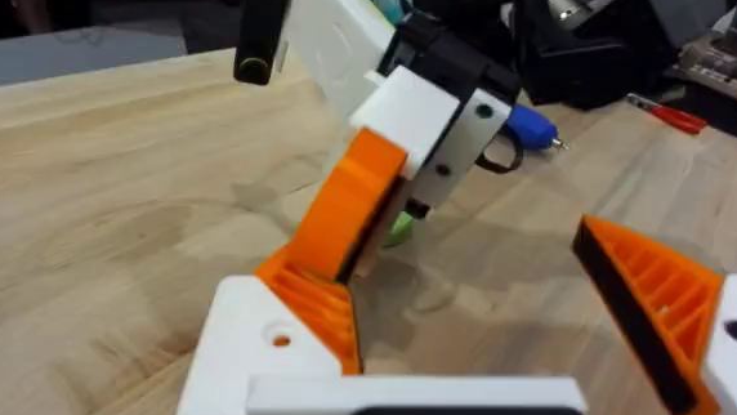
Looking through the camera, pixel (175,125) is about 20 in away.
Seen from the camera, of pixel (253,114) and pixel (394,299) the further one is pixel (253,114).
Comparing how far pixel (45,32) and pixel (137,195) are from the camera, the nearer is pixel (137,195).
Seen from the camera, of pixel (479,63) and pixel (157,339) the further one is pixel (157,339).
